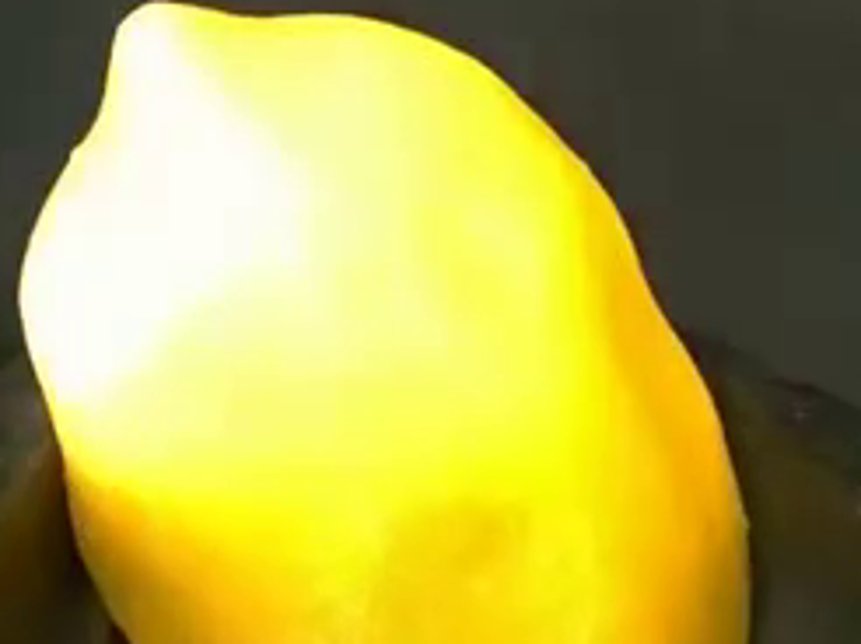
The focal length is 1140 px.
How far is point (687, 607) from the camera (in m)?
0.078
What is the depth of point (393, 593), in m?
0.076
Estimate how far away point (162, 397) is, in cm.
7.7
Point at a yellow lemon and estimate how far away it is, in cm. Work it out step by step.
Position in the image: (407, 516)
Edge pixels: (66, 476), (667, 323)
Size in pixels = sqrt((667 - 66)^2 + (476 - 323)^2) = 620 px
True size: about 4.4 cm
Depth = focal length * true size / size in pixels = 1140 * 4.4 / 620 = 8.1 cm
